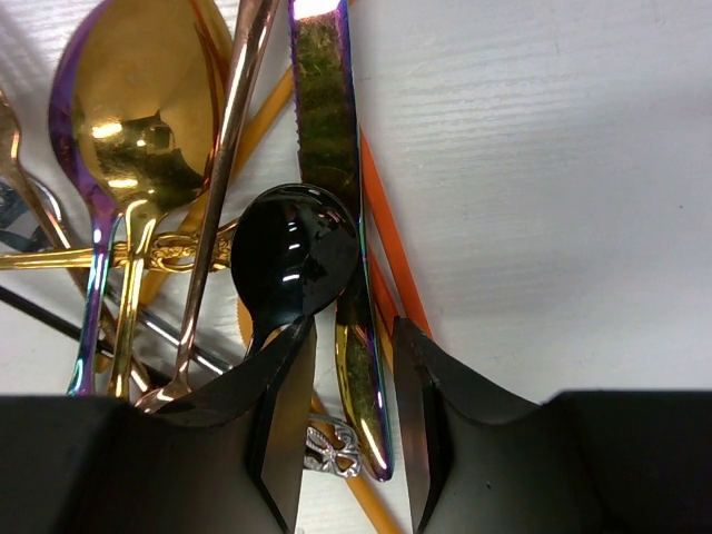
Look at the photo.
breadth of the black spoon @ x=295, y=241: 0.040m
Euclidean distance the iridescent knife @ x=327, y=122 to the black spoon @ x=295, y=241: 0.037m
